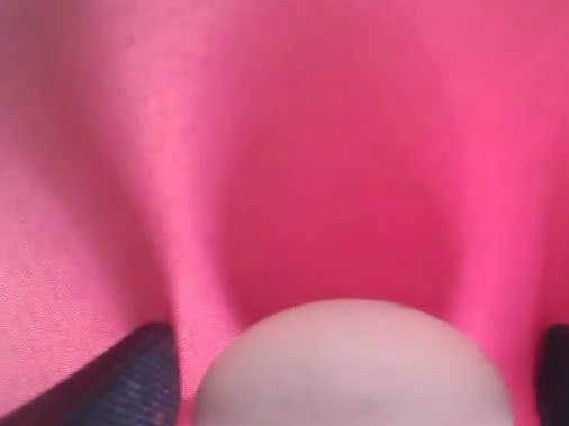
Distance from the fingertips to the egg @ (354, 401): 0.032 metres.
